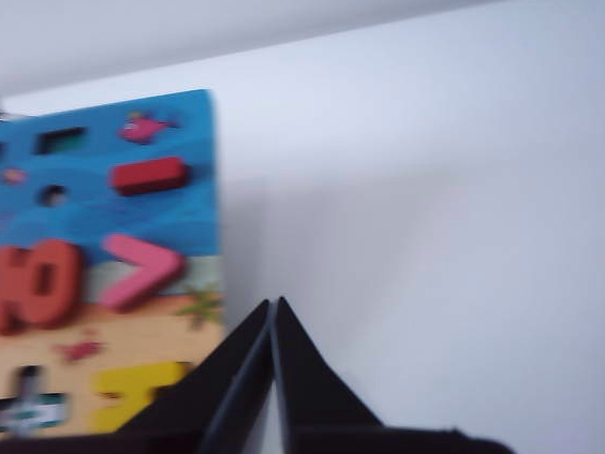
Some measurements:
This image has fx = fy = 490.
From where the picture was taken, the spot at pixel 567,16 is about 37.9 cm away.
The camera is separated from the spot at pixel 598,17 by 37.1 cm.
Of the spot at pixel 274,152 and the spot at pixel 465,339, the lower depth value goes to the spot at pixel 465,339.
